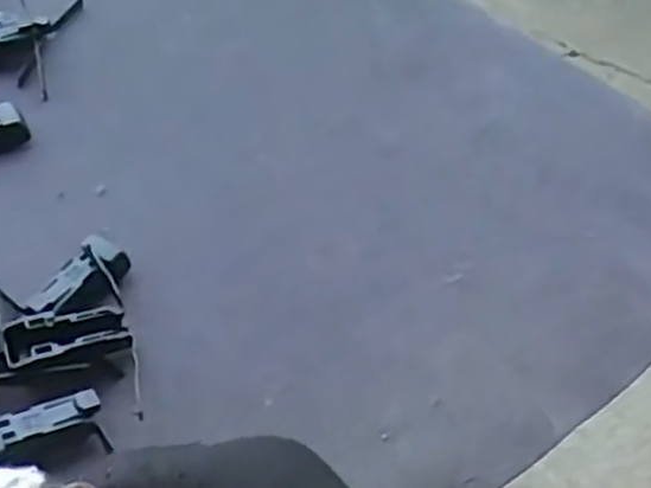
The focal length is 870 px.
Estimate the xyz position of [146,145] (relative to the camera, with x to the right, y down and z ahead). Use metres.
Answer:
(-0.091, -0.051, 0.439)

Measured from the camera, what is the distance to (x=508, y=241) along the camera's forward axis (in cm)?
41.5

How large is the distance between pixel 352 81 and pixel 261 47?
0.194 ft

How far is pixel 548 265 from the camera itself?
0.406 m

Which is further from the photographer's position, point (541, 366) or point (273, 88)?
point (273, 88)

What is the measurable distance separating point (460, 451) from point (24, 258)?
20.3 centimetres

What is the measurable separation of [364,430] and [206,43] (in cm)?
26.7

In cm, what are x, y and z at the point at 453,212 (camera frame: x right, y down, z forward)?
(6.2, -1.5, 42.5)

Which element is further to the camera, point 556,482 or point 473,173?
point 556,482

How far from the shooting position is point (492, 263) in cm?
40.3

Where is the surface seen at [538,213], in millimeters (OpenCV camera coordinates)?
(104, -15, 426)

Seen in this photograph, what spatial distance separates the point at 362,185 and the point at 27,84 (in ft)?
0.622

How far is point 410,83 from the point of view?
0.491 meters

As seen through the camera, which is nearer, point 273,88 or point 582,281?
point 582,281

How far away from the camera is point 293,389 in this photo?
0.346 m

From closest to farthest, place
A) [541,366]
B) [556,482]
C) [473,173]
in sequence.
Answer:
[541,366] < [473,173] < [556,482]

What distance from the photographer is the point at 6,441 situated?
29.7 cm

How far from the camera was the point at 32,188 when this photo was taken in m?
0.410

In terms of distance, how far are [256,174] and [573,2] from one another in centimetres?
121.6

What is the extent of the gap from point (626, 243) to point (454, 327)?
0.100m

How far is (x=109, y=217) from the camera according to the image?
40.1cm

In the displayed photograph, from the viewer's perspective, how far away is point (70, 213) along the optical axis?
0.402m

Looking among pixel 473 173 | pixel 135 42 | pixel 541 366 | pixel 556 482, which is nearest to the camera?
pixel 541 366
